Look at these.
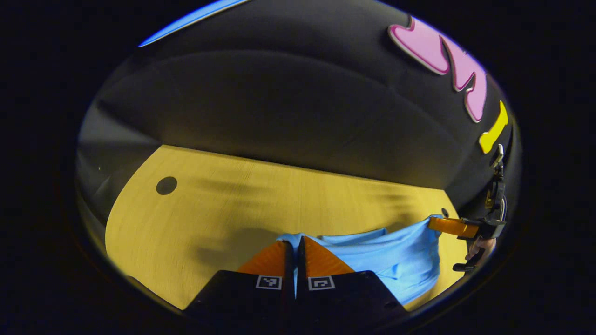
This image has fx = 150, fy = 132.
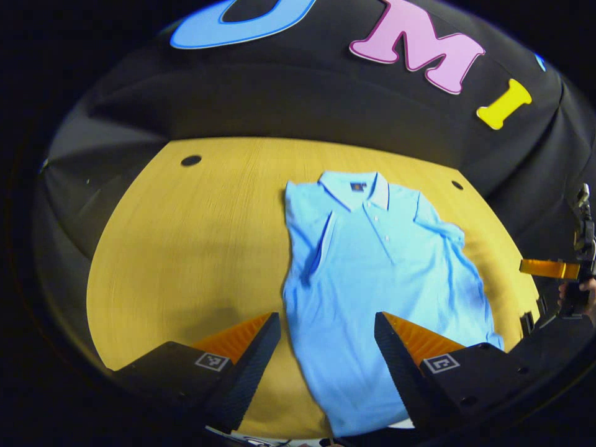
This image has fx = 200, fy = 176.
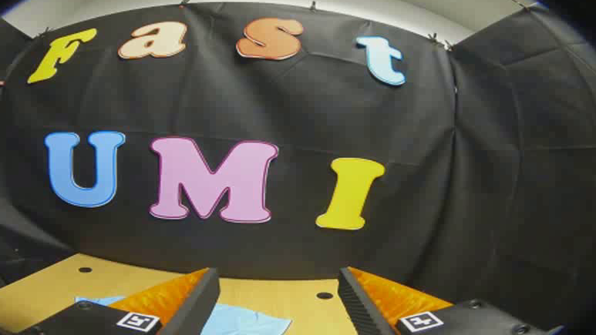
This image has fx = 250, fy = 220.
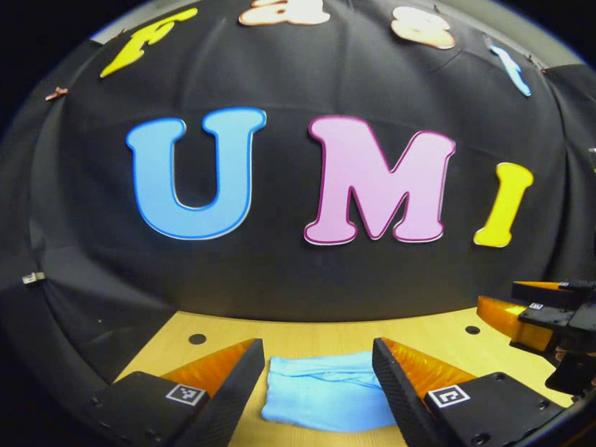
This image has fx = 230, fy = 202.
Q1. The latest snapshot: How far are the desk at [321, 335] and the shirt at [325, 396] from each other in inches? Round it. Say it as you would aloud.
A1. ten inches

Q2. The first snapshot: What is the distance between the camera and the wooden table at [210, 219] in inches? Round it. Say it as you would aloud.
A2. eight inches

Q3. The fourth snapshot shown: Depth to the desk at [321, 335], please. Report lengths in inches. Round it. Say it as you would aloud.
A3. twenty-three inches

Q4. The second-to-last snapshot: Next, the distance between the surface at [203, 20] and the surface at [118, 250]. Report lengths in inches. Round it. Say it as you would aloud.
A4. thirty-six inches

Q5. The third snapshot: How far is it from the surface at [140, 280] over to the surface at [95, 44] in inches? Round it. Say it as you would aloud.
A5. thirty-seven inches

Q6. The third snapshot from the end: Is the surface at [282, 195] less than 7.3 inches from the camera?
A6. no

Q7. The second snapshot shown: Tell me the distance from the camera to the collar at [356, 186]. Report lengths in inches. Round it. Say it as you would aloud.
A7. seventeen inches

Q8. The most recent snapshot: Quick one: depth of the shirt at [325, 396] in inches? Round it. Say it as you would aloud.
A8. thirteen inches

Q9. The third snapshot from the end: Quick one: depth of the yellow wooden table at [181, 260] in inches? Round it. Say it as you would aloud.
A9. ten inches

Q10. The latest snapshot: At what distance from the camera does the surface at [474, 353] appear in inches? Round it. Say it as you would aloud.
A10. fifteen inches

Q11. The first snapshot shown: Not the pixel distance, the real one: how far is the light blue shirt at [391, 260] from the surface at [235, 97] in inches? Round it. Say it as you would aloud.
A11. sixteen inches

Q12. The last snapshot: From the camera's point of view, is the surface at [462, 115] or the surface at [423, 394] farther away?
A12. the surface at [462, 115]

